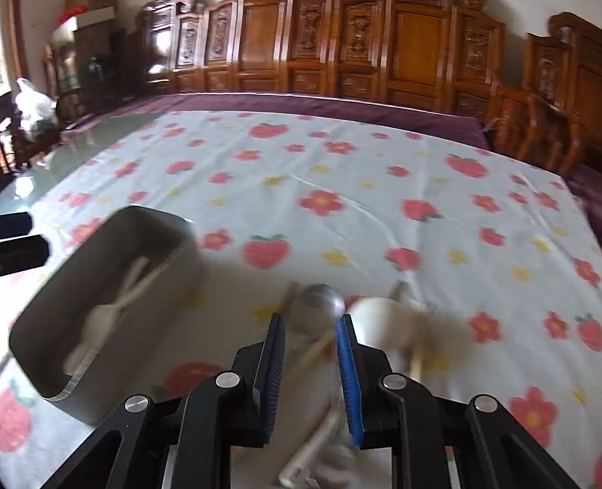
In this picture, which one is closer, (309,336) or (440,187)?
(309,336)

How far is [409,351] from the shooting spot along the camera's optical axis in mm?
219

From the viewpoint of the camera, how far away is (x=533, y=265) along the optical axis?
280 millimetres

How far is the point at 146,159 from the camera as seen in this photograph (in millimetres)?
512

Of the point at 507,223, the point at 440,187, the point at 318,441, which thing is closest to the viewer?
the point at 318,441

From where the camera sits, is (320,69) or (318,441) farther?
(320,69)

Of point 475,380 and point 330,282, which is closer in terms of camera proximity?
point 475,380

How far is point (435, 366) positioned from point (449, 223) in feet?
0.65

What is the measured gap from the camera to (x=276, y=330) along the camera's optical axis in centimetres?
10.5

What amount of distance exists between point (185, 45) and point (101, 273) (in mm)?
1579

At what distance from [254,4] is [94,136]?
977 millimetres

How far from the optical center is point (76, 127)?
1.21 m

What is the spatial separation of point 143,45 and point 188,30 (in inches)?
15.78

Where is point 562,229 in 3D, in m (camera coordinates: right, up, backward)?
(0.399, 0.025, -0.328)

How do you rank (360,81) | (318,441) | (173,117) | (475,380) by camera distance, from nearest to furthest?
(318,441) < (475,380) < (173,117) < (360,81)

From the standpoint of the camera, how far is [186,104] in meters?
1.21

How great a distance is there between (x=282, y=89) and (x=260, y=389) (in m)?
1.39

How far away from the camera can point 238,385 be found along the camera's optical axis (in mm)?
72

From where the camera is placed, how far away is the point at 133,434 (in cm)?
5.1

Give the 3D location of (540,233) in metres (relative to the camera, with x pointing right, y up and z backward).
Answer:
(0.336, 0.018, -0.323)

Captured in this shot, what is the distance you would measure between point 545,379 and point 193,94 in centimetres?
167.9

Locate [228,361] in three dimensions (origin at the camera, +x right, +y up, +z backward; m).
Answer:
(-0.058, -0.093, -0.221)

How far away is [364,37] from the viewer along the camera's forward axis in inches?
39.39
